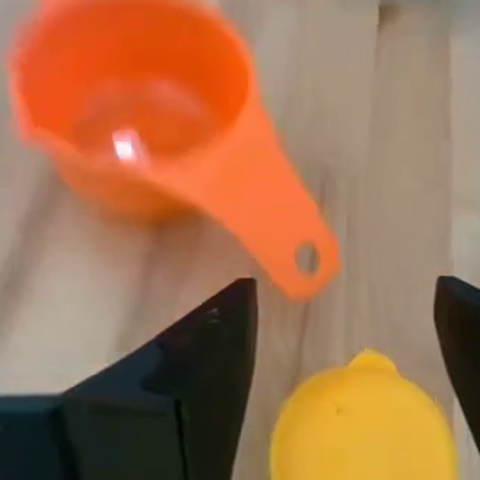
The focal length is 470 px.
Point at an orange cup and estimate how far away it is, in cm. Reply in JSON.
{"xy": [140, 110], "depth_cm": 21.2}
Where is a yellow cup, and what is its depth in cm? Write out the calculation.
Location: (361, 426)
Opposite edges: (280, 415), (442, 415)
Span in the image = 442 - 280 = 162 px
True span ≈ 5.5 cm
Depth = focal length * true span / span in the image = 470 * 5.5 / 162 = 16.0 cm
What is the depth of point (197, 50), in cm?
19.1
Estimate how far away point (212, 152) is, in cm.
15.6
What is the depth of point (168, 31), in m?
0.188
